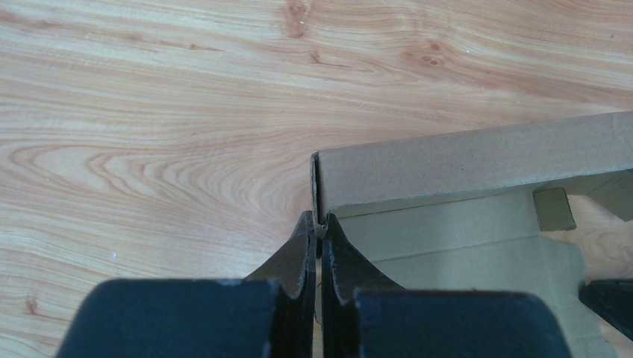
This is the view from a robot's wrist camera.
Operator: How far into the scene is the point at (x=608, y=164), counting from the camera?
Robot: Depth: 10.1 cm.
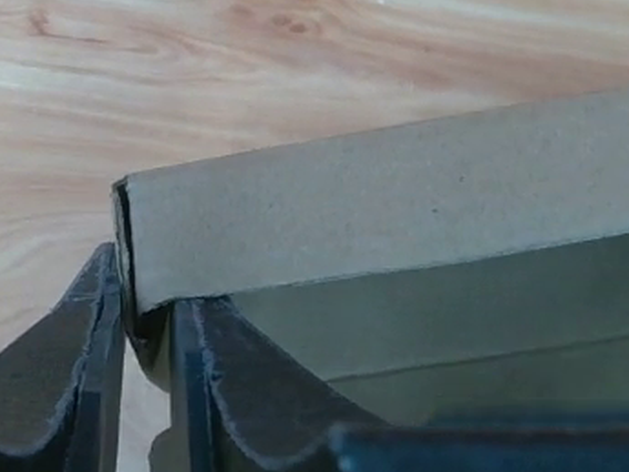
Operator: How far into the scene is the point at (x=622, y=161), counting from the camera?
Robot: Depth: 12.9 cm.
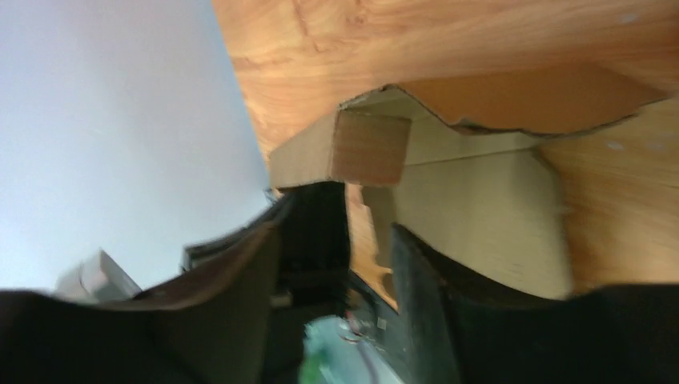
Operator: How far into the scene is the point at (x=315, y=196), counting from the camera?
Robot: Depth: 22.7 cm.
